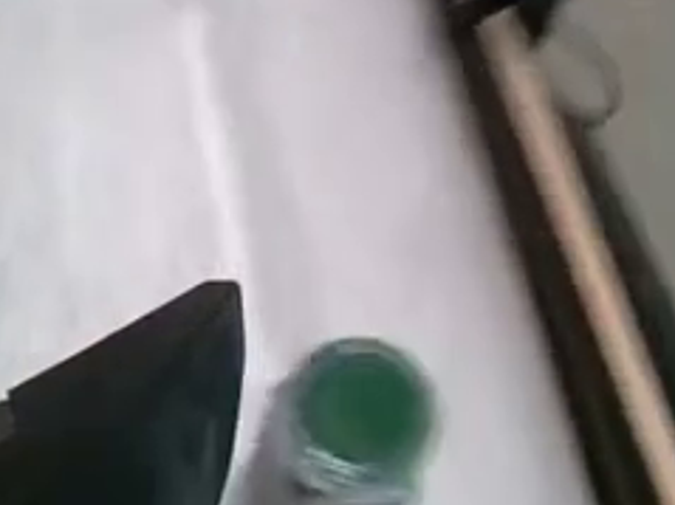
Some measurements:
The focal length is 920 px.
Looking at pixel (320,455) and pixel (441,291), the one further back is pixel (441,291).
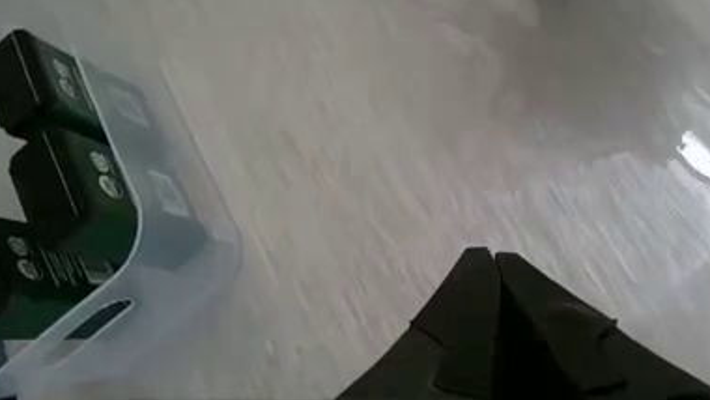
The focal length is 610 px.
Looking at pixel (49,342) and pixel (195,378), the one further back is pixel (195,378).
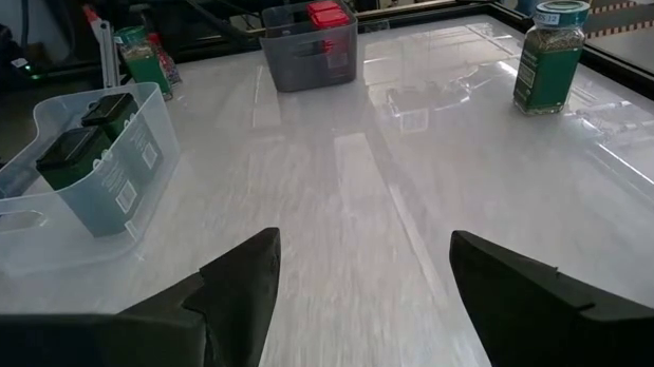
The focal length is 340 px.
Looking at pixel (409,27) and pixel (472,150), the one further back is pixel (409,27).
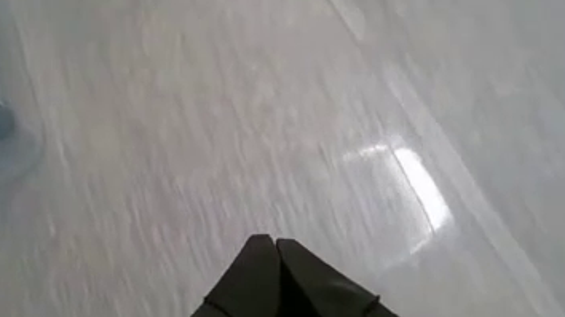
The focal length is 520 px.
Looking at pixel (102,24) and pixel (69,313), the one further back is pixel (102,24).
